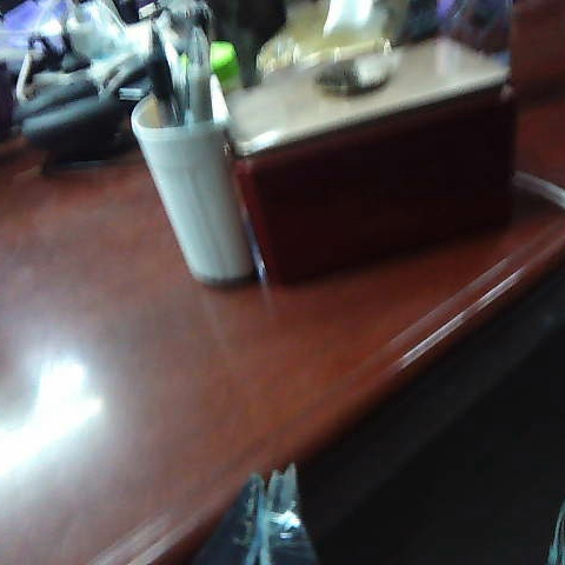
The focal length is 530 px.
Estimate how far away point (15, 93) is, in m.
0.752
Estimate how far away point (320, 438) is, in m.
0.231
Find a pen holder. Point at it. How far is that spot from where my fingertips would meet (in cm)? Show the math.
Where the fingertips would meet: at (261, 489), depth ≈ 9.6 cm
Pen holder: at (185, 158), depth ≈ 27.7 cm
Ahead = object depth − fingertip depth = 27.7 − 9.6 = 18.1 cm
Right of the fingertips ≈ -5.6 cm
Down from the fingertips ≈ -10.0 cm
Total distance = √(ahead² + right² + down²) = √(18.1² + (-5.6)² + (-10.0)²) = 21.4 cm
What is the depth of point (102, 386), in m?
0.278
